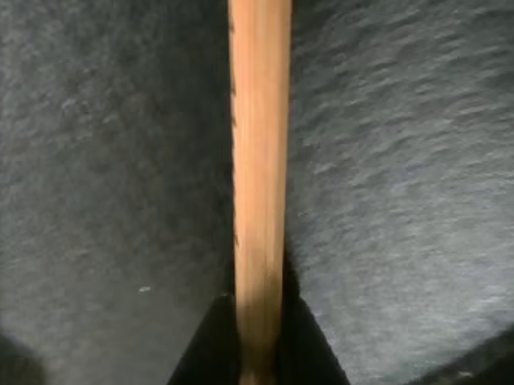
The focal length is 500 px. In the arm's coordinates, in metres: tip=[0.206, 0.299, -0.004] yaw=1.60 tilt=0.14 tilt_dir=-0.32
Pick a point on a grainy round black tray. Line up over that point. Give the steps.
Grainy round black tray: at (491, 143)
Going straight down, the gripper lands at: (256, 310)
Error right in the picture ≈ 0.035 m
Error up in the picture ≈ 0.040 m
Picture right, in the arm's axes = (cos(yaw), sin(yaw)) = (cos(1.60), sin(1.60)) = (-0.029, 1.000)
Picture up, in the arm's axes = (-sin(yaw), cos(yaw)) = (-1.000, -0.029)
Move = error right × picture right + error up × picture up = 0.035 × (-0.029, 1.000) + 0.040 × (-1.000, -0.029) = (-0.041, 0.034) m
New position = tip + move = (0.206, 0.299) + (-0.041, 0.034) = (0.165, 0.333) m
Distance to move = √((-0.041)² + 0.034²) = 0.053 m
Lined up to begin with (within 0.02 m)? 0.053 ≥ 0.02, so no
